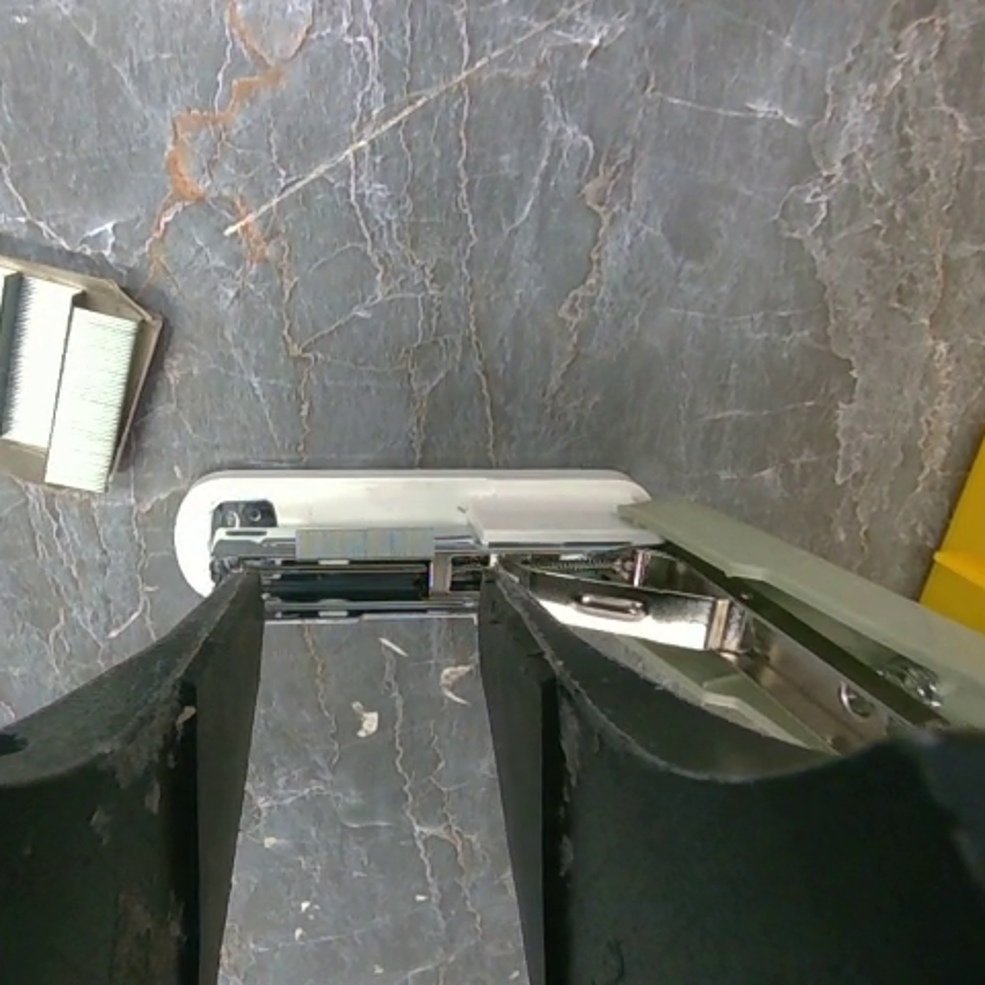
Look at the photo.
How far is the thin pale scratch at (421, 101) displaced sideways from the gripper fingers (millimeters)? Right: 11 millimeters
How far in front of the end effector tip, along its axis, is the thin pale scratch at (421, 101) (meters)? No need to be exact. Roughly 0.08 meters
